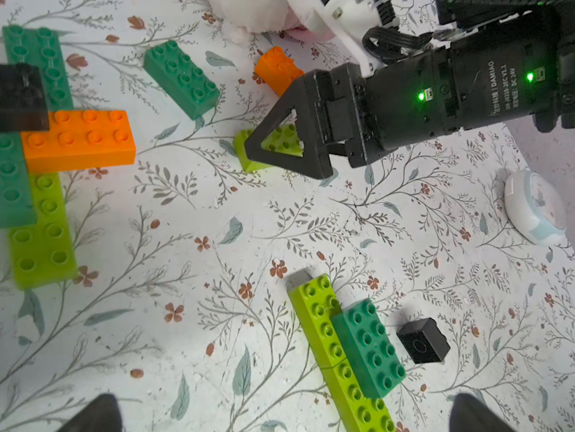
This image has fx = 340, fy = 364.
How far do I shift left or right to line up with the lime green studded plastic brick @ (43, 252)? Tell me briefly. Around 15.1 centimeters left.
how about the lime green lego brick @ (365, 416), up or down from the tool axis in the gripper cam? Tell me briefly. Move down in the image.
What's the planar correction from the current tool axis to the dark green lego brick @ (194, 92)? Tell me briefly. The gripper should go 8.3 centimeters left and 4.6 centimeters up.
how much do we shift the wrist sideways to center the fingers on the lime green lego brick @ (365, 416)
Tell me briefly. Should be 5.8 centimeters right.
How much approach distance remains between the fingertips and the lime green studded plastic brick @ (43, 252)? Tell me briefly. 11.5 centimeters.
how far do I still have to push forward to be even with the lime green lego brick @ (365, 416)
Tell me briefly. Something like 10.6 centimeters.
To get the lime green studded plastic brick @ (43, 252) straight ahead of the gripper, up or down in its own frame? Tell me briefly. Move down.
